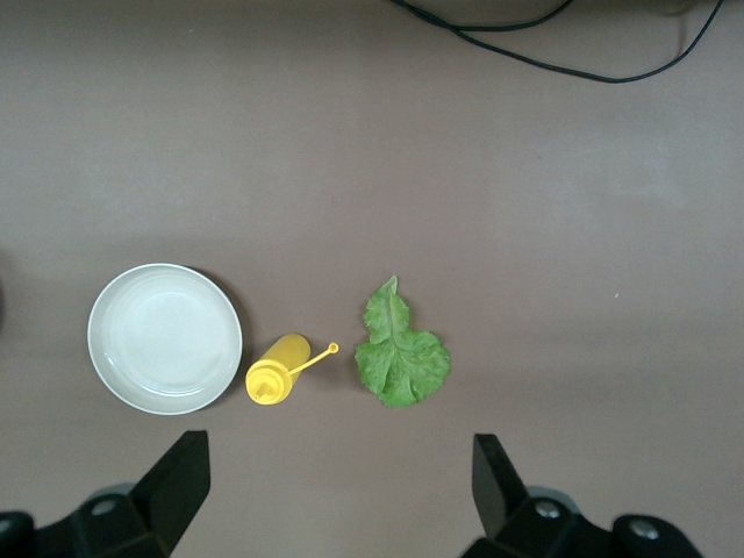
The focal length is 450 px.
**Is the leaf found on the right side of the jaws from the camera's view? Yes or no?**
yes

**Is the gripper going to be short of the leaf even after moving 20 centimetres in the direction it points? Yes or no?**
yes

